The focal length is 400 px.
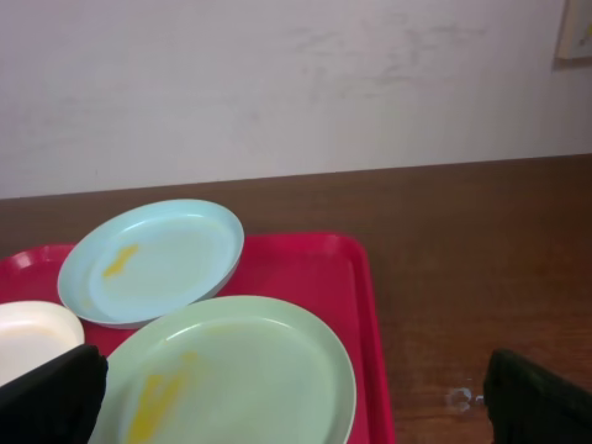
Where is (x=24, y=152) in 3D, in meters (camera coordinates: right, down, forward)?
(-0.430, -0.110, 0.623)

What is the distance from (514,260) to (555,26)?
13.43 inches

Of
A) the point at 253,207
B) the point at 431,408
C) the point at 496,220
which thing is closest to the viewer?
the point at 431,408

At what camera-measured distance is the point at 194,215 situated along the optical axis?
477mm

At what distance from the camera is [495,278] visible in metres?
0.376

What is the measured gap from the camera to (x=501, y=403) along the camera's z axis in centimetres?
8.8

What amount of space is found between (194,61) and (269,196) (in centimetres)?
21.4

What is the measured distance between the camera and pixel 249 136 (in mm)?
601

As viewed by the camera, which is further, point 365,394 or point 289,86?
point 289,86

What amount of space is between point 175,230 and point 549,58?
54.0 centimetres

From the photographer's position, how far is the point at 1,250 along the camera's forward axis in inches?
19.87

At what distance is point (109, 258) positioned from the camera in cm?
43.1

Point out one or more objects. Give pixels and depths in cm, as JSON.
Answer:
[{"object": "green plate", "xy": [225, 369], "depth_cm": 30.1}]

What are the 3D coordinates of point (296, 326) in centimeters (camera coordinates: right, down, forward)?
(0.0, 8.4, 32.3)

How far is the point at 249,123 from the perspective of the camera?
0.592m

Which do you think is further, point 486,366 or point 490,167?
point 490,167

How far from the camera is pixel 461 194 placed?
52.9 cm

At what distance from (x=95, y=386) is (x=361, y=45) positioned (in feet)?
1.773
